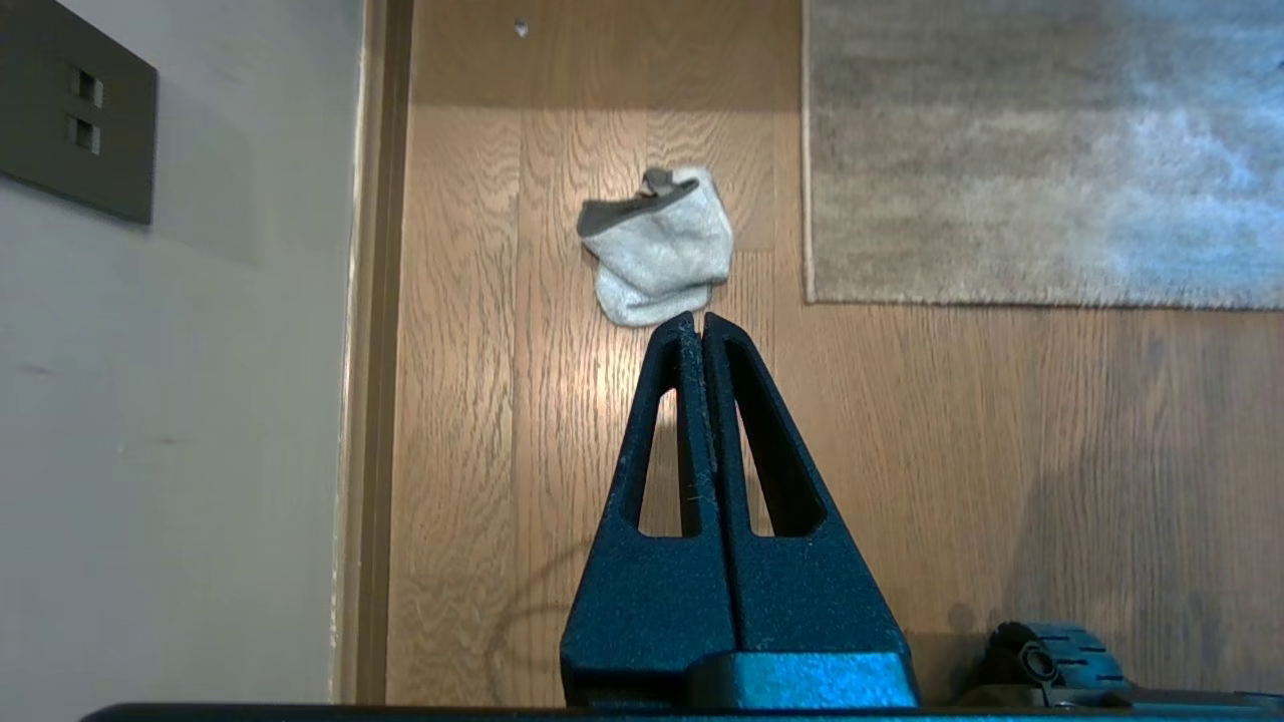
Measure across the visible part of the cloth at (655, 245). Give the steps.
Real size ≈ 12.8 cm
Edges: (598, 266), (728, 219)
Size in pixels = sqrt((728 - 598)^2 + (266 - 219)^2) = 138 px
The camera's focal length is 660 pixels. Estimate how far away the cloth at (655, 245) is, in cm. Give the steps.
Depth = focal length * real size / size in pixels = 660 * 12.8 / 138 = 61.2 cm
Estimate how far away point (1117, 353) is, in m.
0.63
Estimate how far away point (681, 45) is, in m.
0.66
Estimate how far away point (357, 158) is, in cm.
57.6
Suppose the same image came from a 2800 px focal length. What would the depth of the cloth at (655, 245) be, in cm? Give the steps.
Depth = focal length * real size / size in pixels = 2800 * 12.8 / 138 = 259.7 cm
